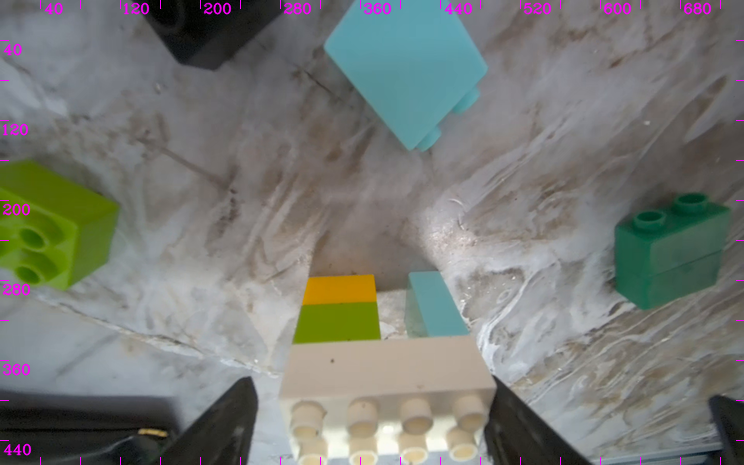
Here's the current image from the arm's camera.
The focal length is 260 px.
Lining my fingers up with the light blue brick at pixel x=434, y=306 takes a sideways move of 2.8 cm to the right.
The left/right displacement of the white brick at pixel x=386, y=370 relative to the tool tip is 0.6 cm to the right.
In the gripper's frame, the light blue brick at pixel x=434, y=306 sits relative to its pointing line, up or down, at 1.7 cm up.
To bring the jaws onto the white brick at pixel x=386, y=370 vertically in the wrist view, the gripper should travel 1.8 cm up.
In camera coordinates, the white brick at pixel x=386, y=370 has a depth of 8.1 cm.
